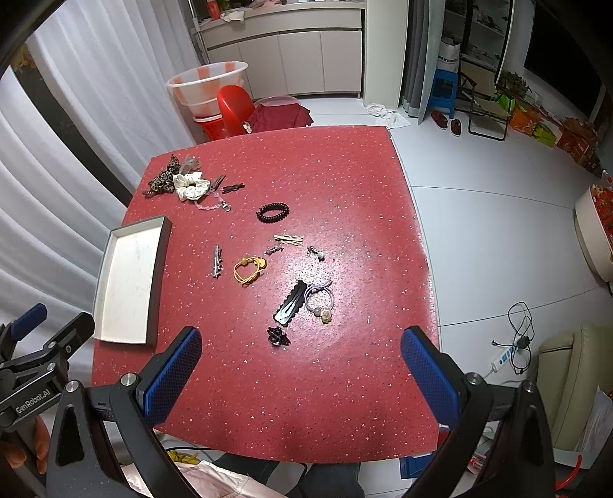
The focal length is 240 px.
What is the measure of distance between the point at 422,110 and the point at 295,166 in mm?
1435

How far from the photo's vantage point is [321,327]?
1.202 feet

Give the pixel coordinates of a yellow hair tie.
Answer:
(249, 268)

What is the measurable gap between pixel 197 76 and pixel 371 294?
1591 mm

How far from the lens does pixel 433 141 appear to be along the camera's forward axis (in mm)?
1285

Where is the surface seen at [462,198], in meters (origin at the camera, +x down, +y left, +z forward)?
(-0.363, -0.938, 1.092)

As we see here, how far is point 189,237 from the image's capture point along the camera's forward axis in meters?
0.471

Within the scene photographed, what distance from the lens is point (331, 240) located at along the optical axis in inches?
16.80

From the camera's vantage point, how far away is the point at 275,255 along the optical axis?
0.428 metres

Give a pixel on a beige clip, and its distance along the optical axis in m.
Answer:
(290, 239), 0.435 m

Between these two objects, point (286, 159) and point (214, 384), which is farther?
point (286, 159)

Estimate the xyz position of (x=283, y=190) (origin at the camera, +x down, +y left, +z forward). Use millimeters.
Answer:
(-152, 34, 489)

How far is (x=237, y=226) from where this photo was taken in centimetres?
46.5

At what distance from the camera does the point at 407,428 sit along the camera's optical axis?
0.277 m

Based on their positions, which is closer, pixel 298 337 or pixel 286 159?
pixel 298 337

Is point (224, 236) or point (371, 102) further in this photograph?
point (371, 102)

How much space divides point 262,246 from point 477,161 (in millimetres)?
1661

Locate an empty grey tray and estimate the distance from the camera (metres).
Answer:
(127, 284), 0.441 metres

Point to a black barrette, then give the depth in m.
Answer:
(290, 303), 0.382 m

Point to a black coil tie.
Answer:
(272,211)

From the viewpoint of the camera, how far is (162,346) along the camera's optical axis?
379mm

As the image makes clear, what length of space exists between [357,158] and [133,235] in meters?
0.592
